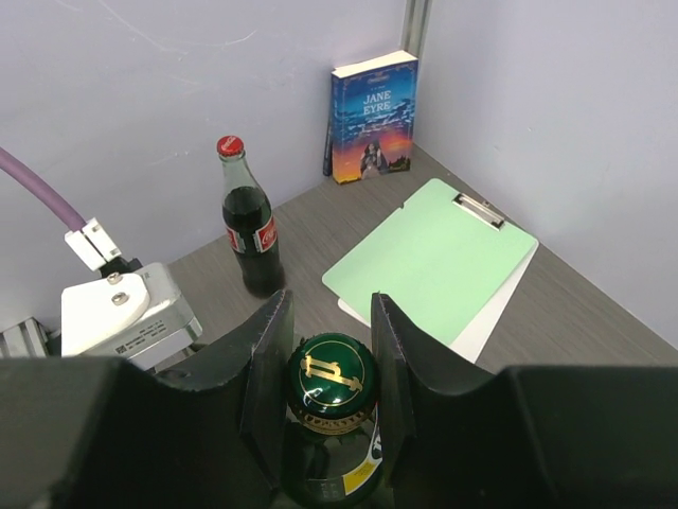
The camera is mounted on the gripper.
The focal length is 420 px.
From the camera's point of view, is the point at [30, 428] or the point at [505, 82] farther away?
the point at [505, 82]
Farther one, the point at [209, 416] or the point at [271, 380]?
the point at [271, 380]
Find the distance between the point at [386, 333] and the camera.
11.3 cm
